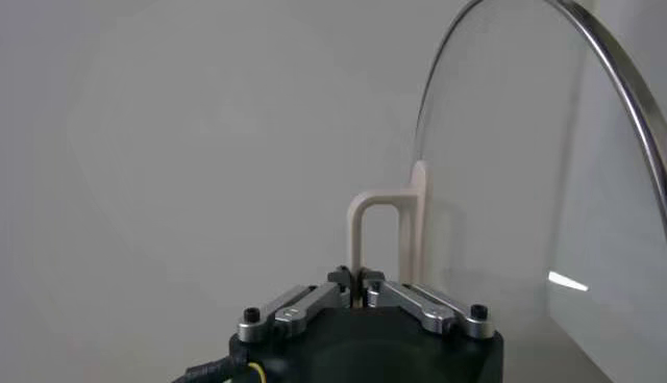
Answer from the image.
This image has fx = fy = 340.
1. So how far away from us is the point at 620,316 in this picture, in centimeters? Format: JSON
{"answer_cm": 39}
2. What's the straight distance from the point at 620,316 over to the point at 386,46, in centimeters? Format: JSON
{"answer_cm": 46}
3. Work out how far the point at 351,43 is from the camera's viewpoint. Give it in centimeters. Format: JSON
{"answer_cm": 52}
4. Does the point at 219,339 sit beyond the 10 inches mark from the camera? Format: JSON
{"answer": true}
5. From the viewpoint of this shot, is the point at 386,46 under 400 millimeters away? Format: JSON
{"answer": false}
